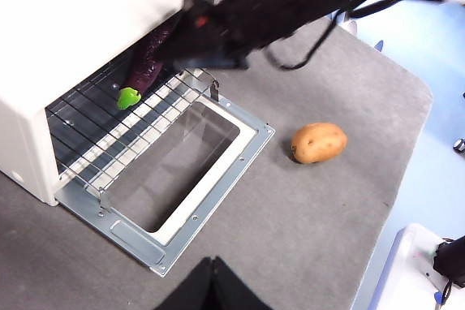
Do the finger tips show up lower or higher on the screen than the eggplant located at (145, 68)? Lower
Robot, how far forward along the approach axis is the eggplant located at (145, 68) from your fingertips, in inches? Roughly 15.5 in
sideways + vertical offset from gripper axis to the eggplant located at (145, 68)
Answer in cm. 8.5 cm left / 5.7 cm up
